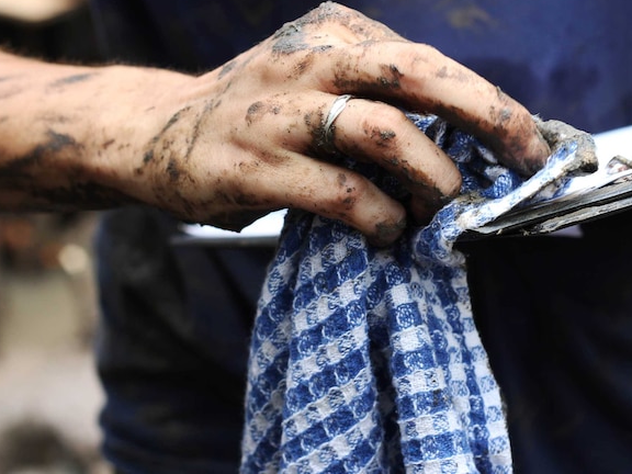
What's the biggest dimension of the silver ring?

2.2 centimetres

